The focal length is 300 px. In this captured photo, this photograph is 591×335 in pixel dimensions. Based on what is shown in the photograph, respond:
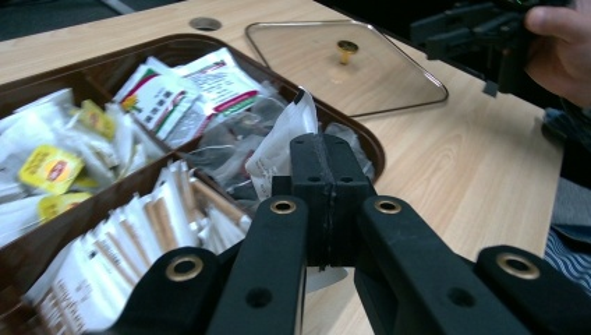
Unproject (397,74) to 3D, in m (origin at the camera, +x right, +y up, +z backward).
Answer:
(0.155, 0.141, -0.457)

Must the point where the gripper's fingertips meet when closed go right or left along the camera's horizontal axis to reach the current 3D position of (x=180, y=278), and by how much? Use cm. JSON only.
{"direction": "left", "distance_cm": 2.7}

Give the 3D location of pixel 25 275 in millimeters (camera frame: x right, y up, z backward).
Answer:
(-159, -63, -177)

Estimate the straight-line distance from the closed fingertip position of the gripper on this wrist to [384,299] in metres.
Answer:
0.054

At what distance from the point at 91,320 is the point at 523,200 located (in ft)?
1.288

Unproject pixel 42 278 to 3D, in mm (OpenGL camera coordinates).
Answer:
(-154, -67, -183)

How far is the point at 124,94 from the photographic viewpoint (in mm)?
281

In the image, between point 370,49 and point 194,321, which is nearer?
point 194,321

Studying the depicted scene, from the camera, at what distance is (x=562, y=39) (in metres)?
0.295

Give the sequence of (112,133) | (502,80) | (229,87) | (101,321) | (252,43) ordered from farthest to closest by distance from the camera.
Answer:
(252,43)
(502,80)
(229,87)
(112,133)
(101,321)

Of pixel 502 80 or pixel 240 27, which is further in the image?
pixel 240 27

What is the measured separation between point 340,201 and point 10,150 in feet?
0.788

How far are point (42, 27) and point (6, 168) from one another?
72.13 inches

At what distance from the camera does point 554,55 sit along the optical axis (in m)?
0.322

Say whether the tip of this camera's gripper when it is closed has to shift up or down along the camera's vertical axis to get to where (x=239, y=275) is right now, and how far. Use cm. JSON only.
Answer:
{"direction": "down", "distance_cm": 2.5}

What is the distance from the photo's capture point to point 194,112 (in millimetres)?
261

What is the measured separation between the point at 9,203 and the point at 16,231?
0.019 meters

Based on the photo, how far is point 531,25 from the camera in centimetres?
29.1

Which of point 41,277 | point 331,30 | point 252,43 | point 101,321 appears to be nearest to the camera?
point 101,321

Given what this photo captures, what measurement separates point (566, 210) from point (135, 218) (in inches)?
57.30

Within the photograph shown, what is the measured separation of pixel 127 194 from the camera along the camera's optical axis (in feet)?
0.666

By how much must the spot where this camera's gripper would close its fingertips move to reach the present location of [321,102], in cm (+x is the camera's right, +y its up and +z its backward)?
(1.8, 5.4, -16.6)

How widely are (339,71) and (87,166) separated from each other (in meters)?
0.337

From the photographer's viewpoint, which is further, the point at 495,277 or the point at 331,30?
the point at 331,30

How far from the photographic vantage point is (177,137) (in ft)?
0.854

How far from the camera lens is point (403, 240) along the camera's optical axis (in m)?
0.065

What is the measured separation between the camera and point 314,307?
0.215m
